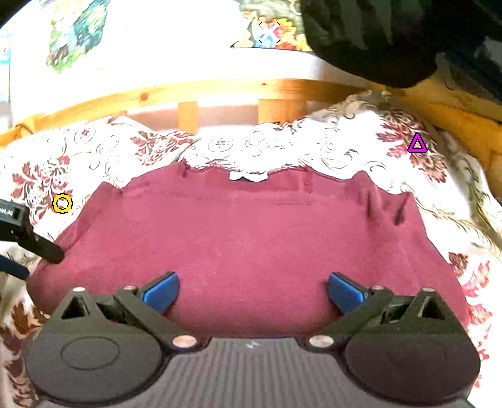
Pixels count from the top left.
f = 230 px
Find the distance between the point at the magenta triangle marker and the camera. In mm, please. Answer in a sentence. The distance between the lens and the point at the magenta triangle marker is 324 mm.
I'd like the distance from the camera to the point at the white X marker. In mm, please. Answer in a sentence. From where the picture was taken, the point at the white X marker is about 470 mm away.
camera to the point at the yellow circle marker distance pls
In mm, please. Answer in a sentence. From where the picture was taken, the point at the yellow circle marker is about 312 mm away.
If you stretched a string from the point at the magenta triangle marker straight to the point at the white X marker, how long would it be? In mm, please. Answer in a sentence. The estimated distance from the point at the white X marker to the point at the magenta triangle marker is 457 mm.
